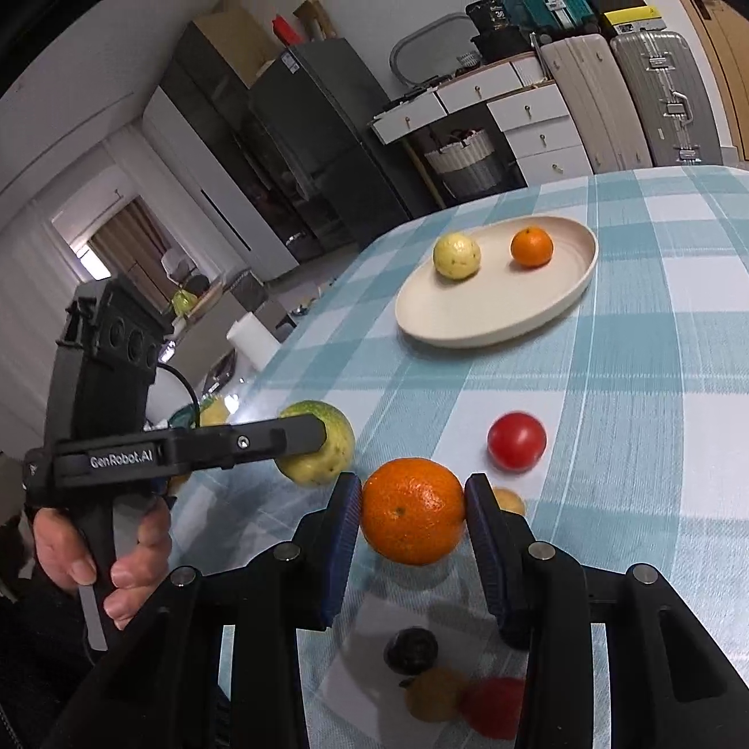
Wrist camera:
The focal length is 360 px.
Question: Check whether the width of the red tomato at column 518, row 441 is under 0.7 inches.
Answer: nope

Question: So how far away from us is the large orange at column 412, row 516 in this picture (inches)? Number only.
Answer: 4.3

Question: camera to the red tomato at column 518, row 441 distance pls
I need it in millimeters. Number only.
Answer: 170

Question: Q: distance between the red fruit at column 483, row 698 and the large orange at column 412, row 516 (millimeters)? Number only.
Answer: 83

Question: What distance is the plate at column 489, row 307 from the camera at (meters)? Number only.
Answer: 0.296

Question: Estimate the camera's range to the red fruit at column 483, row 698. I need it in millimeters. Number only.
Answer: 98

